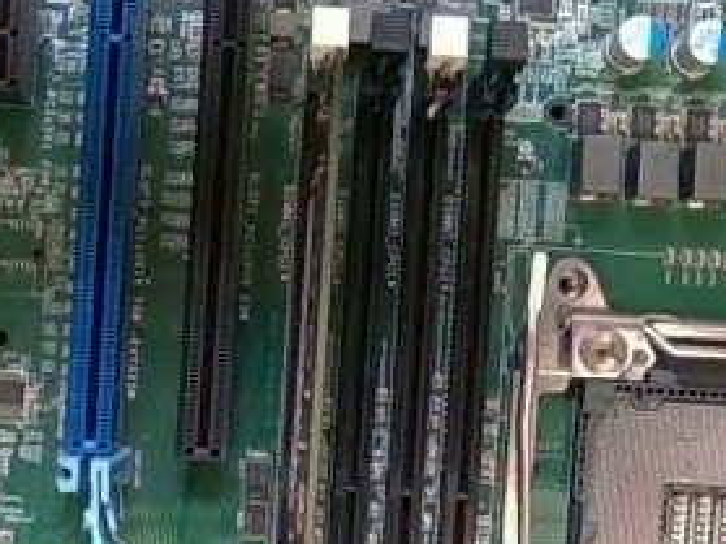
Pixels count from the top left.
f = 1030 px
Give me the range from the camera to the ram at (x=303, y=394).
Approximately 19.1 centimetres.
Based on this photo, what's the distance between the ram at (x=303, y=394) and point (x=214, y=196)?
Approximately 4.0 centimetres.
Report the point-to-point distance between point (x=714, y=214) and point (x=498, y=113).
Approximately 4.7 centimetres.
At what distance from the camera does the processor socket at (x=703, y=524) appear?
Approximately 19.9 centimetres.
